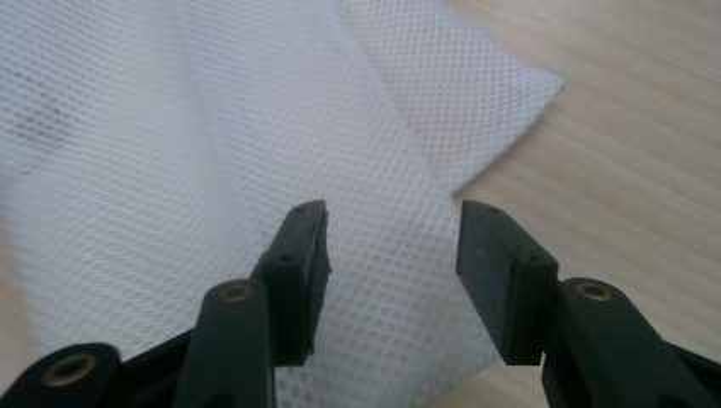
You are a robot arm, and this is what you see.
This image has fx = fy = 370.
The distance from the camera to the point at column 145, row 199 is 157 mm.
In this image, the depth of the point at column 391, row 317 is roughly 118 mm.
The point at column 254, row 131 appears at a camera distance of 166 mm.
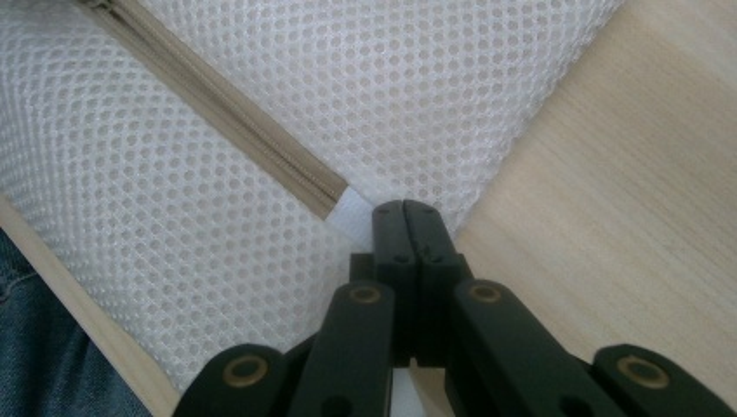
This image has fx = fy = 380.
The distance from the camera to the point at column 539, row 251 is 107 mm.
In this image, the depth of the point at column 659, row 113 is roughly 107 mm.
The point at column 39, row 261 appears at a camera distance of 123 mm.
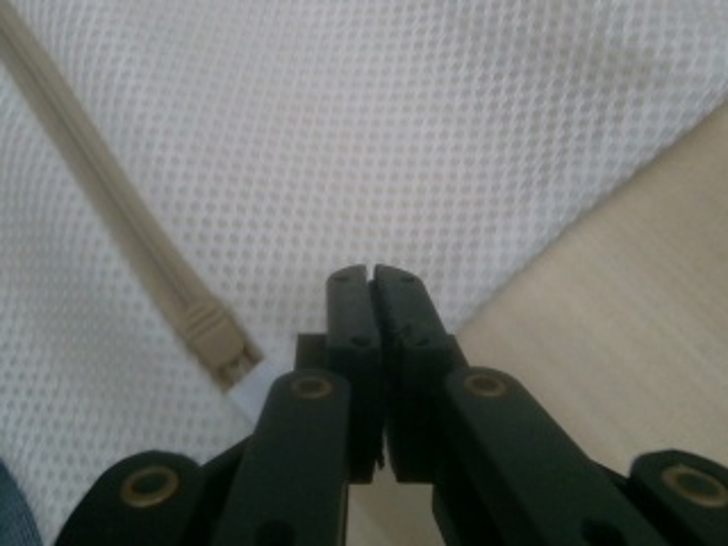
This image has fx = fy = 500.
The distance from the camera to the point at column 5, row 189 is 134 mm.
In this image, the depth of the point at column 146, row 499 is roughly 52 mm.
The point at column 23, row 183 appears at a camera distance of 132 mm.
